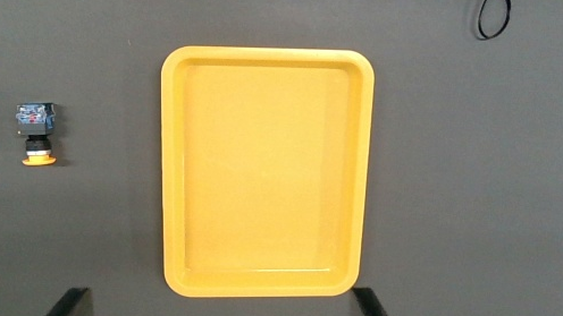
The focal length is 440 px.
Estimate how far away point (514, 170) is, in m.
0.615
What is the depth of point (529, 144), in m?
0.608
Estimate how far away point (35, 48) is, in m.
0.554
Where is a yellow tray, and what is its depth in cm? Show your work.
Location: (267, 125)
Edge pixels: (267, 49), (267, 296)
Span in pixels = 296 - 49 = 247 px
Actual span ~ 33.4 cm
Depth = focal length * actual span / span in pixels = 440 * 33.4 / 247 = 59.5 cm
